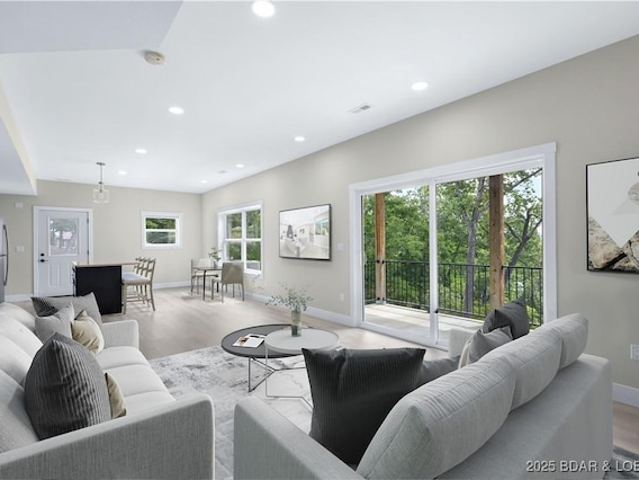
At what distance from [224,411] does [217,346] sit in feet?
5.34

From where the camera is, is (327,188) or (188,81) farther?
(327,188)

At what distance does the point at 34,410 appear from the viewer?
1.26m

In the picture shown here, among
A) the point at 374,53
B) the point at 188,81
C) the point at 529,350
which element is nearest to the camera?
the point at 529,350

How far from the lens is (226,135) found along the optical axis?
4843 mm

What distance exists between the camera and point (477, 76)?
10.2 feet

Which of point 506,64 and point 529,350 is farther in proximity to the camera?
point 506,64

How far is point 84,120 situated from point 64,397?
13.0ft

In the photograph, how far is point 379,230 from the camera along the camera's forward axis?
5090mm

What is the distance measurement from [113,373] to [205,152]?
425 centimetres

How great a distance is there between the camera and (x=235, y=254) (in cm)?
854

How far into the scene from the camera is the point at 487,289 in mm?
3842

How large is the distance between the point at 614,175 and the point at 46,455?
11.8 feet

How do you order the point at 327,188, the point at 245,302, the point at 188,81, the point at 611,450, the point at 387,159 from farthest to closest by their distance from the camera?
the point at 245,302 > the point at 327,188 > the point at 387,159 > the point at 188,81 > the point at 611,450

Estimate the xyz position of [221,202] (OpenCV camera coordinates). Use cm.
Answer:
(-250, -96, 892)

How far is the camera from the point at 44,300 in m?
2.52

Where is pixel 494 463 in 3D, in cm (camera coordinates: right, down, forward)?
(49, 63, 97)

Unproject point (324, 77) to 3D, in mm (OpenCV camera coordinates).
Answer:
(48, -1466, 3132)

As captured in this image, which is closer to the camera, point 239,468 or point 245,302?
point 239,468

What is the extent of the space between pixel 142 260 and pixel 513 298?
6.71m

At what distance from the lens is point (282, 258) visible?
6.52m

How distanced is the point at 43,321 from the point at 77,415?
49.8 inches

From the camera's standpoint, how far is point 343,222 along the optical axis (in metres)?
5.18
